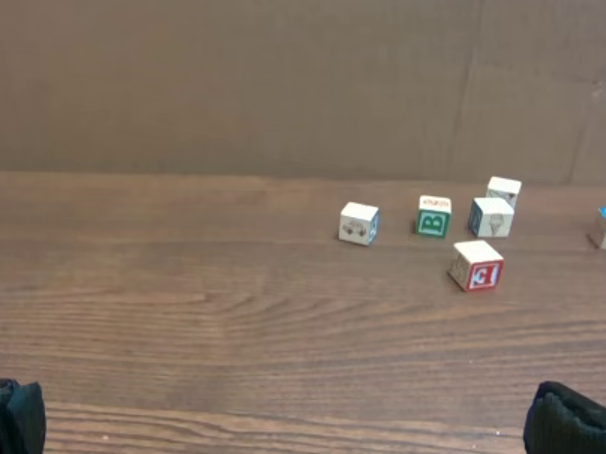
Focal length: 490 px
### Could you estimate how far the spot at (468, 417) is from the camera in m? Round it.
0.30 metres

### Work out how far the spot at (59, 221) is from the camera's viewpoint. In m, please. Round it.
0.51 metres

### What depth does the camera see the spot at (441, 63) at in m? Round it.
0.57 metres

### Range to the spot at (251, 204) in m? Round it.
0.55 metres

